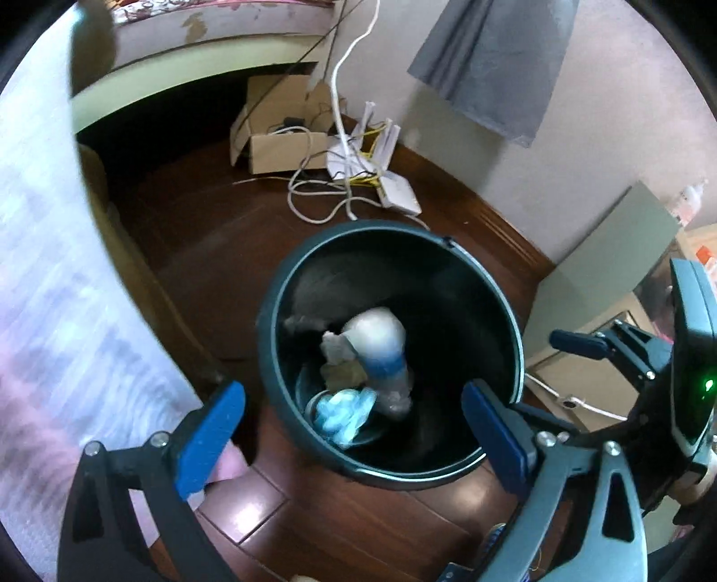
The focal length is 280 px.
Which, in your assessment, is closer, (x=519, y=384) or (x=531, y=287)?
(x=519, y=384)

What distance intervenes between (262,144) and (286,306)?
0.533m

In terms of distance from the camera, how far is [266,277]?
492 millimetres

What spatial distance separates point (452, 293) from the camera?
0.303 meters

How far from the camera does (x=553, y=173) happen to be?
48.8cm

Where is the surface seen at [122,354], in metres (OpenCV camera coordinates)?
(-0.073, 0.016, 0.064)

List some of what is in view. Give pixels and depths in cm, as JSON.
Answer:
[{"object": "wooden floor", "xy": [251, 511], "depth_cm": 29.6}, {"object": "black bin", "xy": [516, 331], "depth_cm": 23.5}]

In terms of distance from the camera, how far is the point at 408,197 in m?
0.662

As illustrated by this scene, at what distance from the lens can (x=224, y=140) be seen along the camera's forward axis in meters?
0.689

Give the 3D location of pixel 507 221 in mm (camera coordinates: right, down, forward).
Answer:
(451, -239, 667)

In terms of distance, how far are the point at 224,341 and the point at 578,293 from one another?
0.678 meters

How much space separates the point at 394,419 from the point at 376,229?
10.65 inches

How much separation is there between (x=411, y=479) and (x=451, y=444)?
9.6cm

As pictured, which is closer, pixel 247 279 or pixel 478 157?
pixel 247 279

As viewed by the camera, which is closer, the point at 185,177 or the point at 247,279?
the point at 247,279

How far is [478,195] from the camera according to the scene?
68.1 cm

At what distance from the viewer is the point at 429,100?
0.581 m

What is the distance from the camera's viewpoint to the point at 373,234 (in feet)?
0.881
